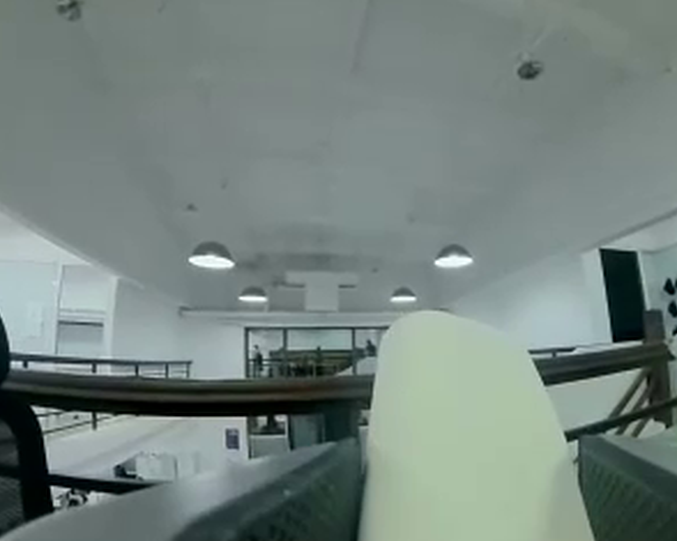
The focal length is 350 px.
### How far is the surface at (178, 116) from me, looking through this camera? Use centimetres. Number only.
326

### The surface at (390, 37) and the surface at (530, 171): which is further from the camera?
surface at (530, 171)

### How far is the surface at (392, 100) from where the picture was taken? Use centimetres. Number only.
306

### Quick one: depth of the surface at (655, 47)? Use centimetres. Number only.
184

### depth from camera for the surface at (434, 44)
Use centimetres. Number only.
245

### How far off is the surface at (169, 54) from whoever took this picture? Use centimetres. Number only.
261

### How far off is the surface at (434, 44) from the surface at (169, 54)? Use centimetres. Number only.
212

